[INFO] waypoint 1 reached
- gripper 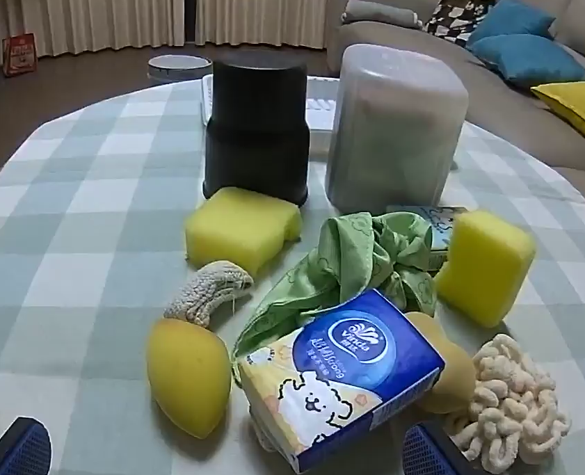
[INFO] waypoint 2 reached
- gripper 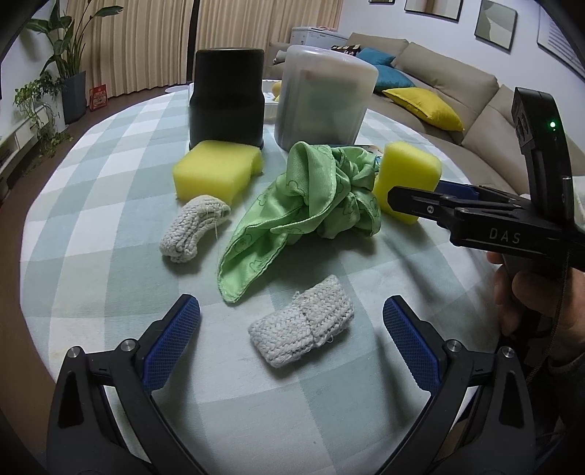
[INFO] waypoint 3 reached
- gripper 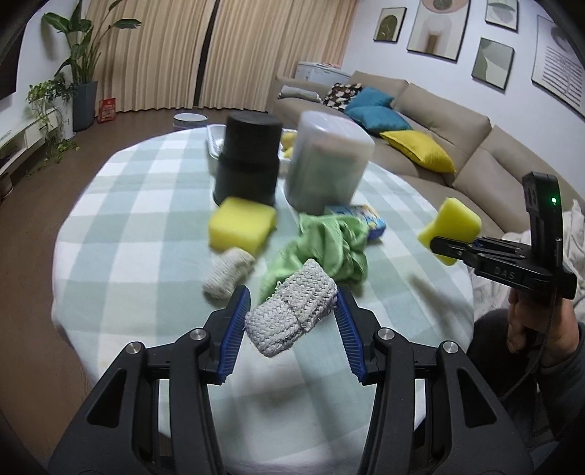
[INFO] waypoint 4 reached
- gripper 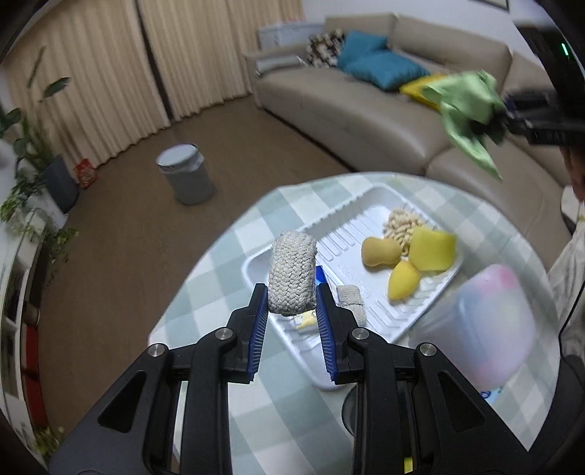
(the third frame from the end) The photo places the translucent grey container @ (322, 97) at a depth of 7.5 in.
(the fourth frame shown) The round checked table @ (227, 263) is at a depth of 13.2 in.
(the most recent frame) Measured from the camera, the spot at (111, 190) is 57.3 in away.
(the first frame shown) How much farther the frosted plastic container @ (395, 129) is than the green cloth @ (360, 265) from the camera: 3.6 in.
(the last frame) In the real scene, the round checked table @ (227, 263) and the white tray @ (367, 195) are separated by 9.8 in, point to point.
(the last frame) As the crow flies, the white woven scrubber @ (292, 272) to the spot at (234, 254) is 9.7 in.
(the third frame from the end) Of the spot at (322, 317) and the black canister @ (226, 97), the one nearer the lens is the spot at (322, 317).
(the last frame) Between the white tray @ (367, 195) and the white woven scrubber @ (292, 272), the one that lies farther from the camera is the white tray.
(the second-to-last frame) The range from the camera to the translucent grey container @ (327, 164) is 10.3 in.
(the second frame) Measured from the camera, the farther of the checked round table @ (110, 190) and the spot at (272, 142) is the spot at (272, 142).
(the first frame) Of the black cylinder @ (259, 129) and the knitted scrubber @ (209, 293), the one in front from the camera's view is the knitted scrubber.
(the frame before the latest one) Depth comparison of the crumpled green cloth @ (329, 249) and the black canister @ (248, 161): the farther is the black canister.
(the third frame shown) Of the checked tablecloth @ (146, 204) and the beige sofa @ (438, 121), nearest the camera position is the checked tablecloth.
